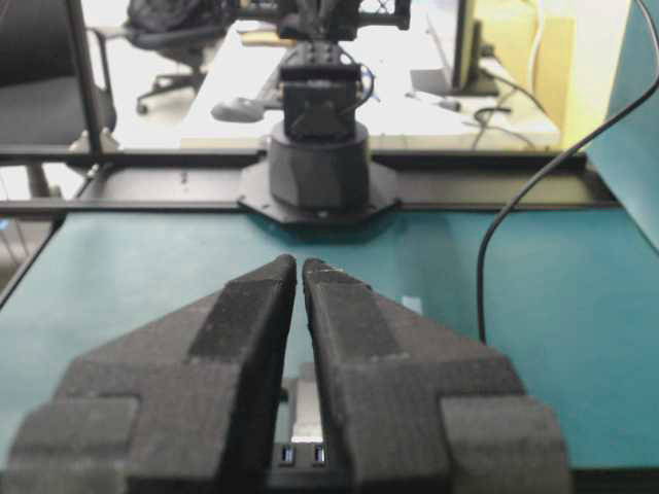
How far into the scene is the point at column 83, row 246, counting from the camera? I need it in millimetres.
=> 624 millimetres
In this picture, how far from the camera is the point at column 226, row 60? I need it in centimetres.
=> 132.7 centimetres
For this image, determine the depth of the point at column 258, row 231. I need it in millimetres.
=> 663 millimetres
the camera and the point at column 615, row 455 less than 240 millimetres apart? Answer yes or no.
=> no
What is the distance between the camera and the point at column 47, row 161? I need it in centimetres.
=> 78.2 centimetres
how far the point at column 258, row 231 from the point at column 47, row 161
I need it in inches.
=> 11.7 inches
